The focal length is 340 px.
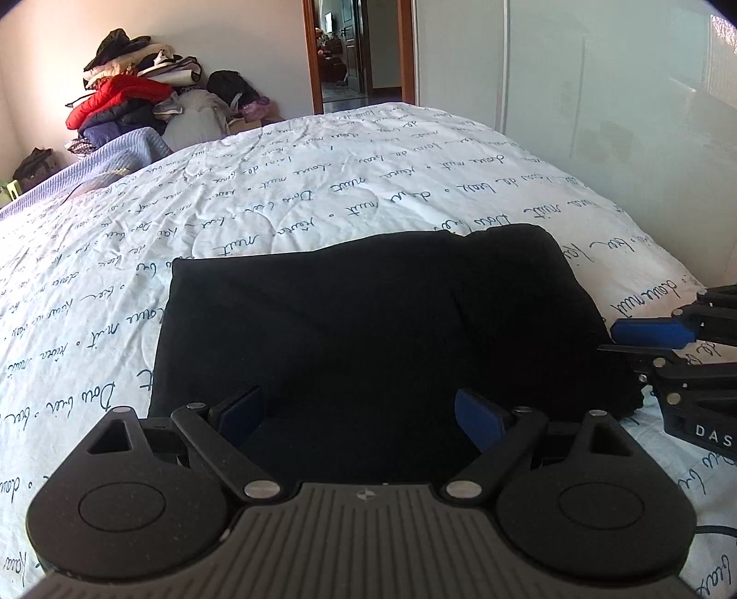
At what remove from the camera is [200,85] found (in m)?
1.806

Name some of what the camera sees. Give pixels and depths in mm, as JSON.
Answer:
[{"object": "bed", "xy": [323, 184], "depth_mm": 370}, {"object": "doorway", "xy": [355, 51], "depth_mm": 3269}]

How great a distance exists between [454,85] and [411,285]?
3.943 feet

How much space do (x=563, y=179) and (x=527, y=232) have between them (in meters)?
0.198

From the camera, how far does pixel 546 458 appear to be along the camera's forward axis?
83 mm

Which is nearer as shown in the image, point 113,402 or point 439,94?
point 113,402

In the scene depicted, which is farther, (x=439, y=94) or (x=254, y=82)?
(x=254, y=82)

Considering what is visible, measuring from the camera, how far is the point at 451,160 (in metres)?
0.388

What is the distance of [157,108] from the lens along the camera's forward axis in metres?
1.521

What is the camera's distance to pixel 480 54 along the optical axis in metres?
0.797

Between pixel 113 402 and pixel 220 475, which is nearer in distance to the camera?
pixel 220 475

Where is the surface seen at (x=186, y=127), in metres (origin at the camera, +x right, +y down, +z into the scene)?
(-1.050, -1.071, 1.623)

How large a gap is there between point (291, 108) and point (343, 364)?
2.602 meters

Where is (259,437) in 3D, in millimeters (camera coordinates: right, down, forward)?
(-49, 59, 146)

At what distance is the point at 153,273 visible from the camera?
27.9 cm

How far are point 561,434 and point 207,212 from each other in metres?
0.391

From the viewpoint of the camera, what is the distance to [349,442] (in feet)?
0.464

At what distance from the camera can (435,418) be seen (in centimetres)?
14.5
